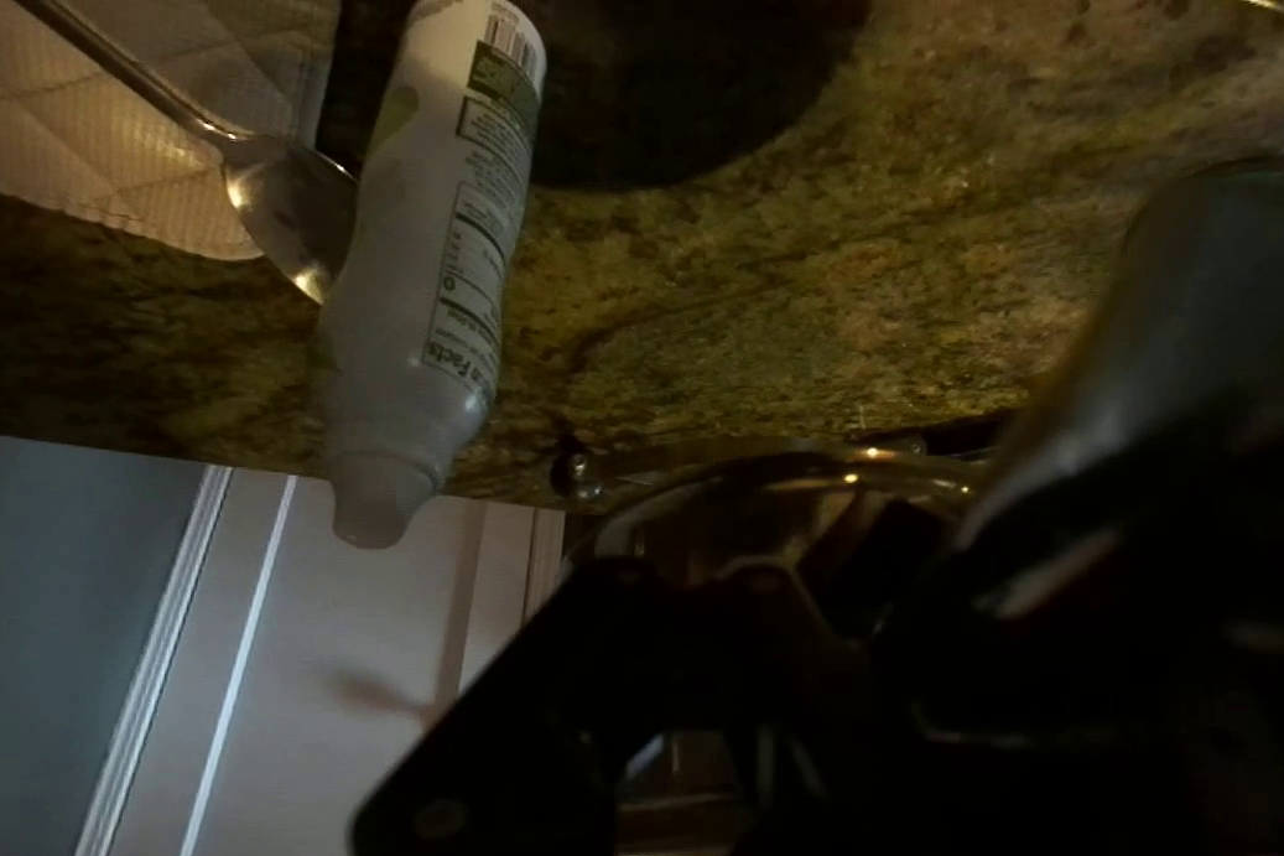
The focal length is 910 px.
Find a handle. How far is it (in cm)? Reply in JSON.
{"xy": [176, 113], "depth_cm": 35.2}
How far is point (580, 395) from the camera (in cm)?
53.9
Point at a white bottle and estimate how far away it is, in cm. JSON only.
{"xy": [407, 330], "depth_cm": 24.3}
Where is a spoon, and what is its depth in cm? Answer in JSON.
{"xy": [292, 190], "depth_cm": 38.0}
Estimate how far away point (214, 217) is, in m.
0.398
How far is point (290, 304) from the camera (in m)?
0.466
